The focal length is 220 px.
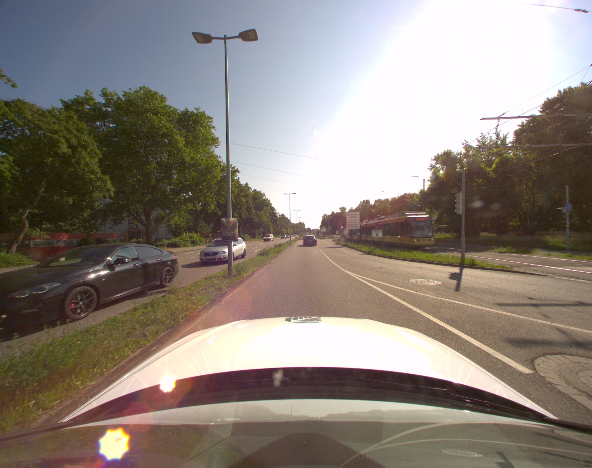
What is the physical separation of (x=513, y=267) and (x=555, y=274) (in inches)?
70.0

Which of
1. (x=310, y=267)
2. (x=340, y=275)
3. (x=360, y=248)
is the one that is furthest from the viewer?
(x=360, y=248)

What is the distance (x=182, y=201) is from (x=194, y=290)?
104ft

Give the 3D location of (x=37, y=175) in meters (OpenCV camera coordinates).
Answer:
(-18.57, -3.96, 15.65)

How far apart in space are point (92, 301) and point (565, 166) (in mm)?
41813

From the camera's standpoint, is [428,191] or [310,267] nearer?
[310,267]

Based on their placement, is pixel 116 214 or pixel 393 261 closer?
pixel 393 261

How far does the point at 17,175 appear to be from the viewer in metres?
12.8

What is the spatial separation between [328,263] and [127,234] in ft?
207

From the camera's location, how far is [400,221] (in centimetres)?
2037

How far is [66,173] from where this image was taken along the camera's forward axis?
16.9 meters

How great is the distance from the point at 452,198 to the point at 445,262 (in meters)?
28.8

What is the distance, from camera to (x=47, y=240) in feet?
59.6

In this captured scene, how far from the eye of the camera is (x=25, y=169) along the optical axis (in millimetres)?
14692

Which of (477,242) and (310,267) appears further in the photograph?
(477,242)

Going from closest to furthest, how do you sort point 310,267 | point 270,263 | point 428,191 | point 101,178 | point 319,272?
point 319,272 → point 310,267 → point 270,263 → point 101,178 → point 428,191

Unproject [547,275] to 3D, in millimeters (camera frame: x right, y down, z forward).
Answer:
(8479, 1442, 7602)

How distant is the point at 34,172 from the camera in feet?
51.0

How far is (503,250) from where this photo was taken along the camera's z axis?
1644 cm

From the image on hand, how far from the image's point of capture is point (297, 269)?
391 inches

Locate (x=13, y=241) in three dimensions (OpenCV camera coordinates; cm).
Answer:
(-1845, 57, 1427)

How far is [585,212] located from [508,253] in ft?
87.4

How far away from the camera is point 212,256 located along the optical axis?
12.3 meters
